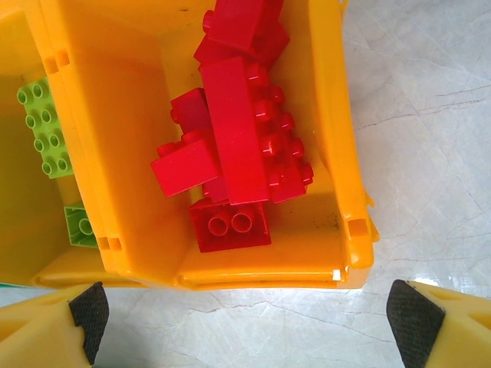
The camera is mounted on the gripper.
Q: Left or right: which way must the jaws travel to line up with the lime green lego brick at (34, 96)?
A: Left.
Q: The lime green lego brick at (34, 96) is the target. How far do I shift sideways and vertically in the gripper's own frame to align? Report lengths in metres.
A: Left: 0.134 metres and up: 0.039 metres.
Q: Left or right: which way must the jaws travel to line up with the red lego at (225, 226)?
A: Left.
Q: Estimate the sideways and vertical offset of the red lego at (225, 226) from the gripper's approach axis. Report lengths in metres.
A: Left: 0.012 metres and down: 0.037 metres.
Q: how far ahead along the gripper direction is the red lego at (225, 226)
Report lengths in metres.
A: 0.094 metres.
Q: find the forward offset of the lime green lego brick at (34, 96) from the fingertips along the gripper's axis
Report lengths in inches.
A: 5.0 inches.
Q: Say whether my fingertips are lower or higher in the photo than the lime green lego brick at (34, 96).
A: Lower.
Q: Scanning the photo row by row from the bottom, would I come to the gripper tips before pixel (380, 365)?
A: No.
